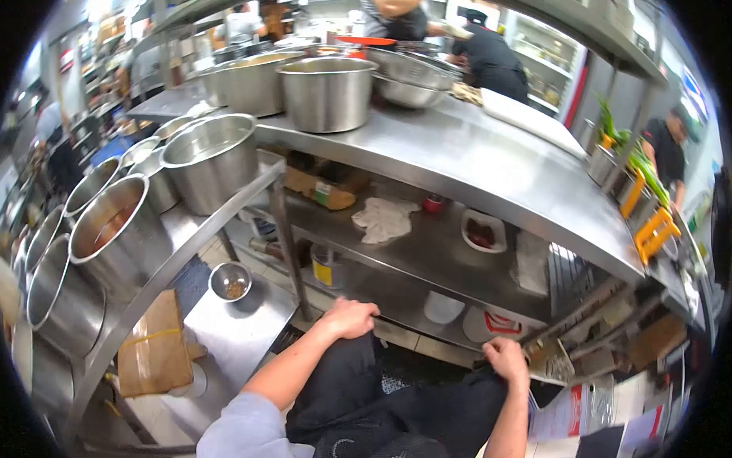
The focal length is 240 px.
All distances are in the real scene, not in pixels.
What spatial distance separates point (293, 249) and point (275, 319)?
34.9cm

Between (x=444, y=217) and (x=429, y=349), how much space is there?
0.597 meters

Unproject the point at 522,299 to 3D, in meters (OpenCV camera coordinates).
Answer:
(0.438, 0.197, 0.554)

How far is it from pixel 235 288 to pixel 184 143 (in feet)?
2.127

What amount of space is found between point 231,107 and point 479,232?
737 millimetres

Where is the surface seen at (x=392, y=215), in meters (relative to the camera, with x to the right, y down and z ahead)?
(0.076, -0.038, 0.708)

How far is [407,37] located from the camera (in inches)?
36.44

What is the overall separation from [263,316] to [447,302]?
63.7cm

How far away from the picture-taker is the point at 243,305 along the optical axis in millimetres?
799

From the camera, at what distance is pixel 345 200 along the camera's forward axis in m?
0.719

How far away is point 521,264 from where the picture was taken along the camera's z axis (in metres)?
0.608

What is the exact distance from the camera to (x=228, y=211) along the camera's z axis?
0.329 meters

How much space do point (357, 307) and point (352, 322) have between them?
0.132 ft

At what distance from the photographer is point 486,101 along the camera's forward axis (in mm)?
669

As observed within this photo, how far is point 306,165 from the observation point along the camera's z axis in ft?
2.433

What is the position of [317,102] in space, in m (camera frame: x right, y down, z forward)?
(-0.081, -0.215, 0.366)

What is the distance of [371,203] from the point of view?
73.1 cm

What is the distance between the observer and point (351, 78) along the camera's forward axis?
1.148 ft
